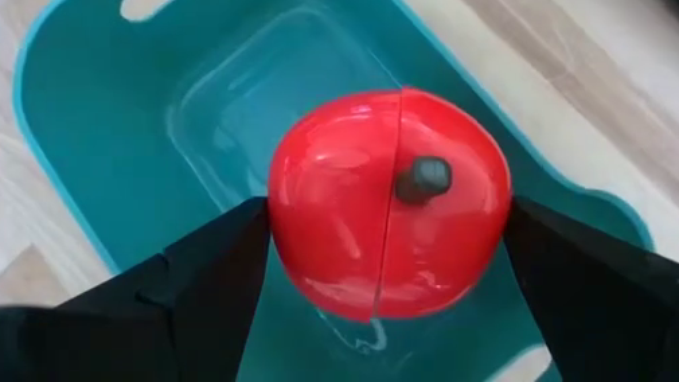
(1) how far is the red tomato at (389, 221) away from the gripper tips
(Unit: centimeters)
Solution: Approx. 2.2 centimetres
